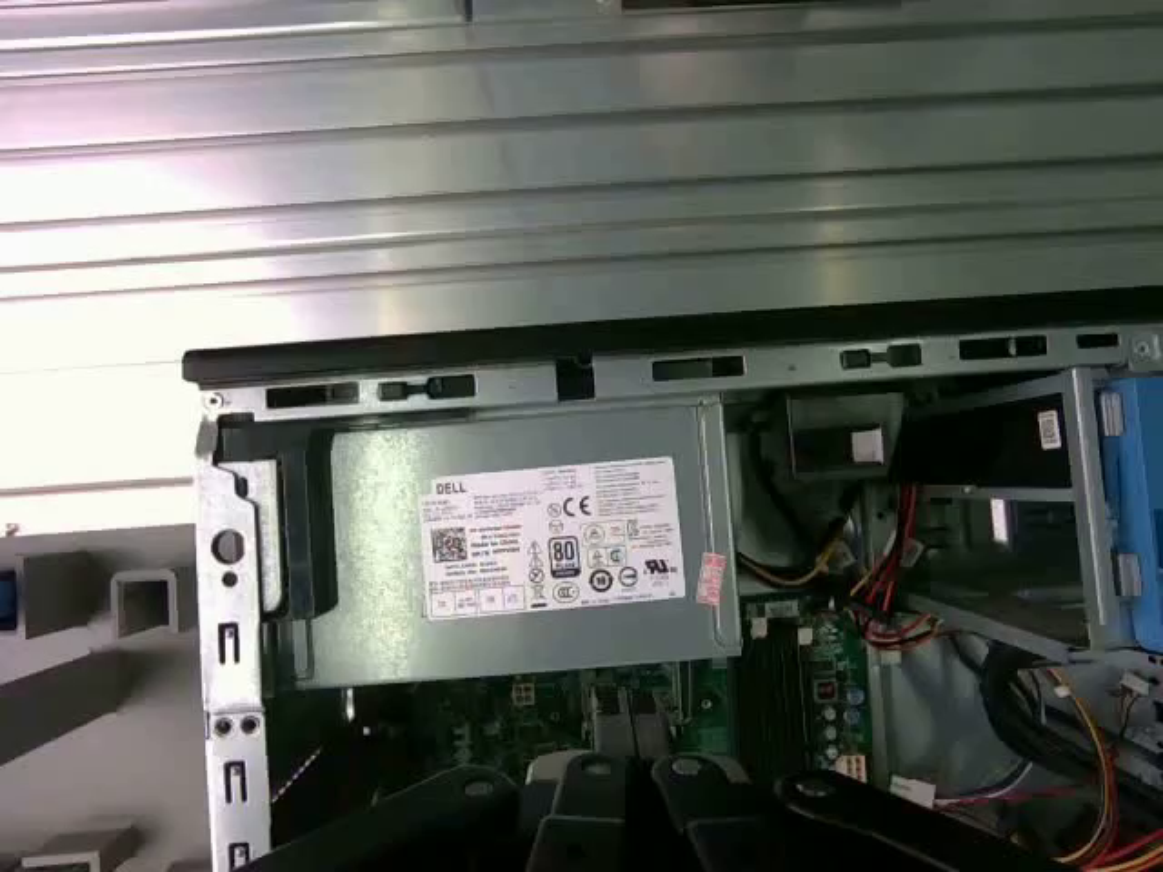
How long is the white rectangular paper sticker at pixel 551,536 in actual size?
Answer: I'd say 0.077m.
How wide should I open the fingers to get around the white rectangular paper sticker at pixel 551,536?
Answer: Best guess: 0.042m.
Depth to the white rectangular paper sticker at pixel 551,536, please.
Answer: About 0.216m from the camera.
